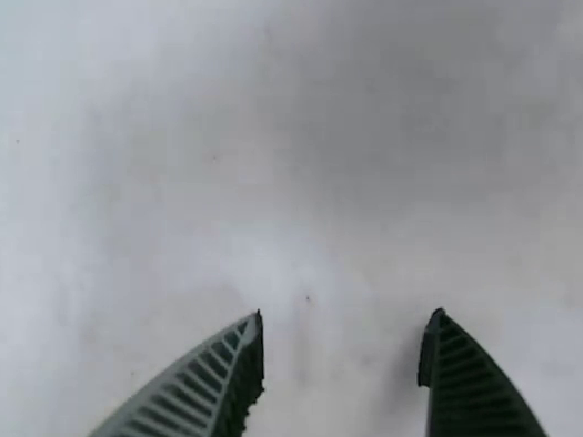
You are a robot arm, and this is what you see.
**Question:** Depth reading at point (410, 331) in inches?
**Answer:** 5.7

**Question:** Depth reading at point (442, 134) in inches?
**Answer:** 5.9

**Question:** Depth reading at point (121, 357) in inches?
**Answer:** 6.9

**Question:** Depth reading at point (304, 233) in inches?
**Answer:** 6.3

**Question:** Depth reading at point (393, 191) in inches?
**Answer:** 6.0

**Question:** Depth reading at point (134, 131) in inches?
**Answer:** 7.3

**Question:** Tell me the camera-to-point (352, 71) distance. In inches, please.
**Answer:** 6.3

